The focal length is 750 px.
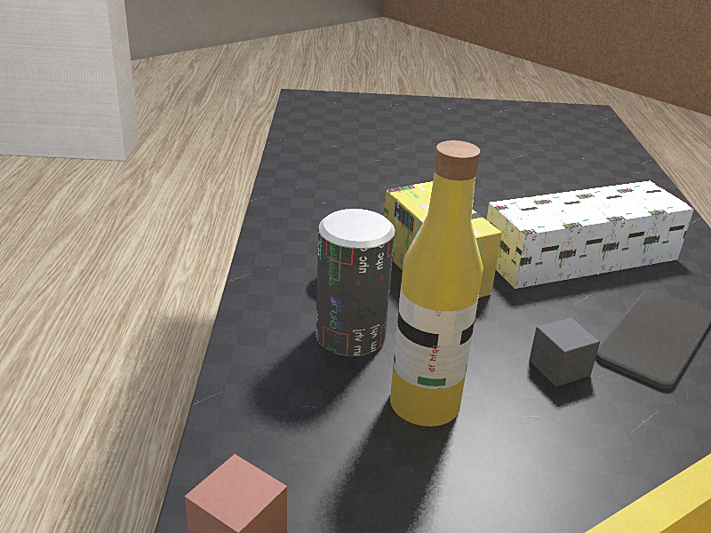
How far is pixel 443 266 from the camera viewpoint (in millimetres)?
535

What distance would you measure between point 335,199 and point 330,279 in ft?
1.07

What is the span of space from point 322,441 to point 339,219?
0.19 metres

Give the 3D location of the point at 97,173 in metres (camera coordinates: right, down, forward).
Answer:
(-0.826, -0.297, 2.383)

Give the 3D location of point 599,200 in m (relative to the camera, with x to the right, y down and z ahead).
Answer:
(0.273, -0.074, 0.833)

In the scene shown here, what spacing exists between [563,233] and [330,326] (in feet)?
0.91

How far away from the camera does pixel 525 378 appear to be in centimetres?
66.7

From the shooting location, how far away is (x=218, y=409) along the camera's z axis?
24.20 inches

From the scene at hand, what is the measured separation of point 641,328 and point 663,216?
6.14 inches

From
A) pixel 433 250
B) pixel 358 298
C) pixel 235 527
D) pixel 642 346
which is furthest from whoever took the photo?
pixel 642 346

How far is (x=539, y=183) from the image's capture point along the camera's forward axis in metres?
1.02

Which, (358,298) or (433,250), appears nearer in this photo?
(433,250)

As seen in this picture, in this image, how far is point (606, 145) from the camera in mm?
1158

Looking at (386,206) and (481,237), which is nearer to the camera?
(481,237)

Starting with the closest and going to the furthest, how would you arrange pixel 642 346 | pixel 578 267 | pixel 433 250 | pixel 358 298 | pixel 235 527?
pixel 235 527 → pixel 433 250 → pixel 358 298 → pixel 642 346 → pixel 578 267

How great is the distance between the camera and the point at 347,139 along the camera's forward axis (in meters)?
1.13

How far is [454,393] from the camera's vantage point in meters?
0.60

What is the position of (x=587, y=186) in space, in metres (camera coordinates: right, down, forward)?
(0.320, -0.111, 1.025)

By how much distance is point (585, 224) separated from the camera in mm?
782

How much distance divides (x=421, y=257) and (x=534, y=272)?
11.28 inches

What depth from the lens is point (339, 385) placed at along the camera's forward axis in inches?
25.46

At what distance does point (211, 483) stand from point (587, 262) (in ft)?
1.63

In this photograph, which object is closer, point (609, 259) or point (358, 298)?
point (358, 298)
